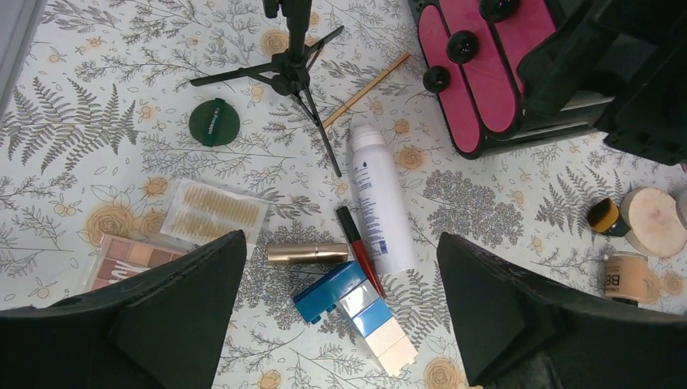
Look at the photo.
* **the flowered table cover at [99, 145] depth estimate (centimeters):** 35
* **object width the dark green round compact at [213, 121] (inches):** 2
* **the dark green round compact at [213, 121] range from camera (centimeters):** 36
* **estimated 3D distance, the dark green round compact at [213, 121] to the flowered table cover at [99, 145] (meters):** 0.11
